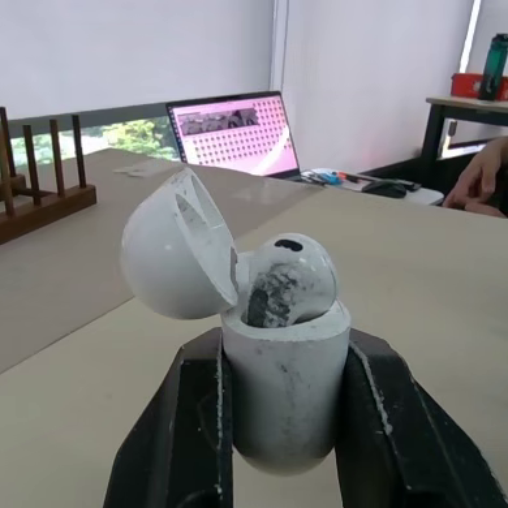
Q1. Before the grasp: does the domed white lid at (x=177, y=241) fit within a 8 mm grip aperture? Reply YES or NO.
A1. NO

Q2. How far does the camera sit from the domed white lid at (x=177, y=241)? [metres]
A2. Somewhere near 0.071 m.

